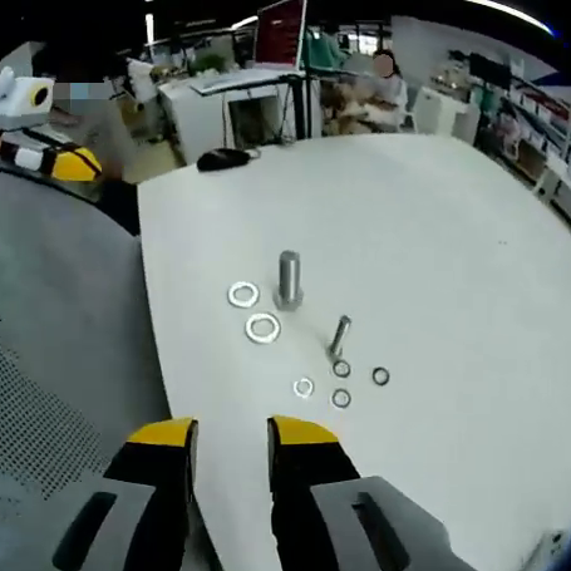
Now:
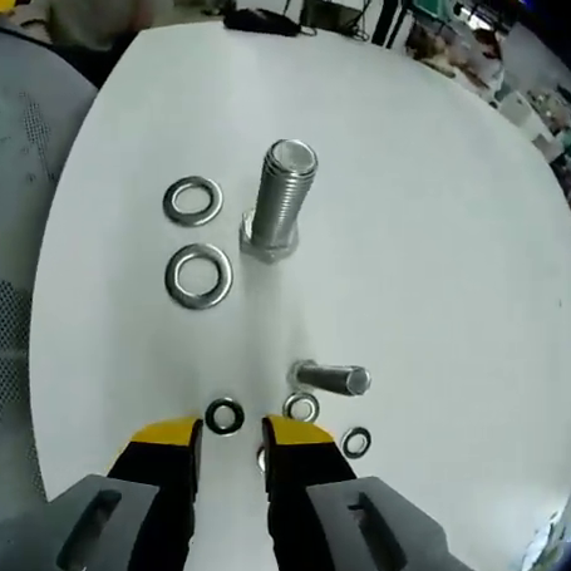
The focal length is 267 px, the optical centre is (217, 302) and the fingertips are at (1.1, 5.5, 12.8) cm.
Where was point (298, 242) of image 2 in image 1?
[303, 294]
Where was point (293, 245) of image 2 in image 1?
[301, 297]
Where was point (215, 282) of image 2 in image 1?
[272, 329]
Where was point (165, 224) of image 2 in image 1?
[234, 311]
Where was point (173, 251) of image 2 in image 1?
[245, 322]
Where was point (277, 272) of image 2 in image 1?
[300, 312]
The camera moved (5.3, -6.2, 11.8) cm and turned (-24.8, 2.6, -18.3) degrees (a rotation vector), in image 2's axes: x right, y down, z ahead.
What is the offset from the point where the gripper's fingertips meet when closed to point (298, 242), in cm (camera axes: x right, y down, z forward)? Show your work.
Same point in image 1: (303, 294)
Lens distortion: too large to triangulate
Depth ≈ 13.8 cm
Right of the camera ≈ 4.4 cm
Down from the camera ≈ -3.3 cm
From the fingertips = (right, down, depth) − fingertips = (4.4, -3.3, 13.8) − (1.1, 5.5, 12.8) = (3.3, -8.8, 1.0) cm
Between the fingers? no
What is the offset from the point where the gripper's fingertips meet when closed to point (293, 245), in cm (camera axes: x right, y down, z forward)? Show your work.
Same point in image 1: (301, 297)
Lens distortion: too large to triangulate
Depth ≈ 13.4 cm
Right of the camera ≈ 4.0 cm
Down from the camera ≈ -3.0 cm
From the fingertips = (right, down, depth) − fingertips = (4.0, -3.0, 13.4) − (1.1, 5.5, 12.8) = (2.9, -8.5, 0.6) cm
Between the fingers? no
